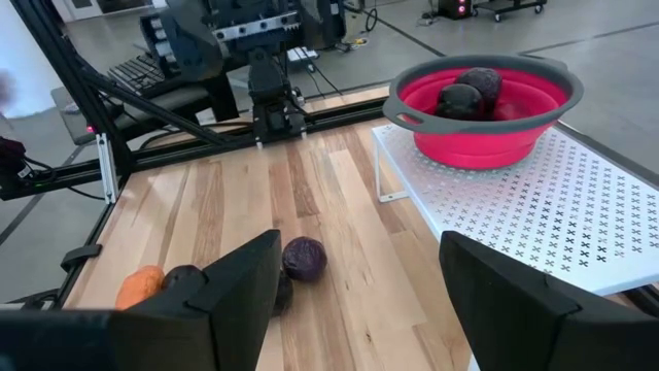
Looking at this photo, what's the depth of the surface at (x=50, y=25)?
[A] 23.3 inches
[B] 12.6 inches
[A]
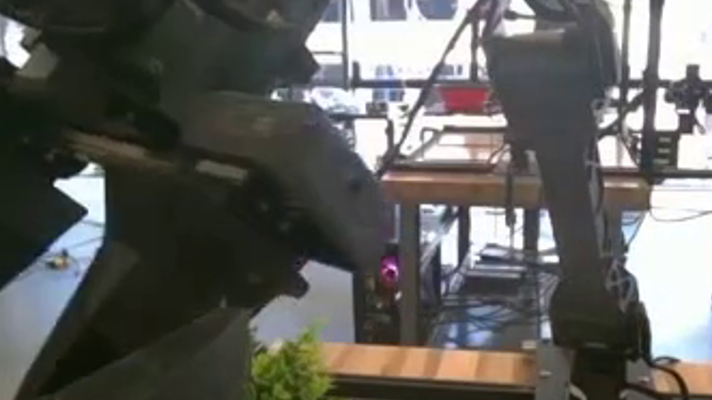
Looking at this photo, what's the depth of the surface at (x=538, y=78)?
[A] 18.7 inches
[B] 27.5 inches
[A]
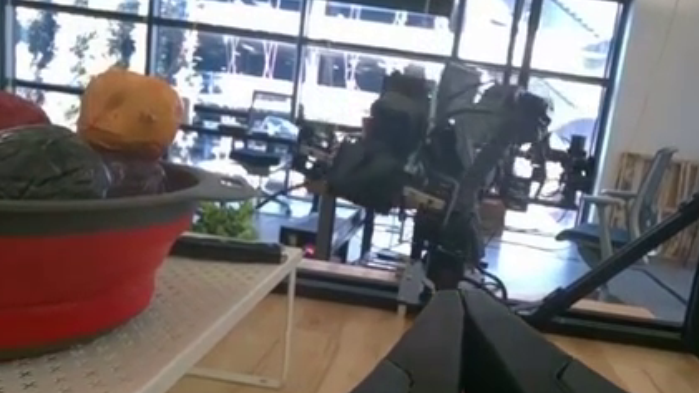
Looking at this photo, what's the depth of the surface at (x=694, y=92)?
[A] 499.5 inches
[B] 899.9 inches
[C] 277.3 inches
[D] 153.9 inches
[D]
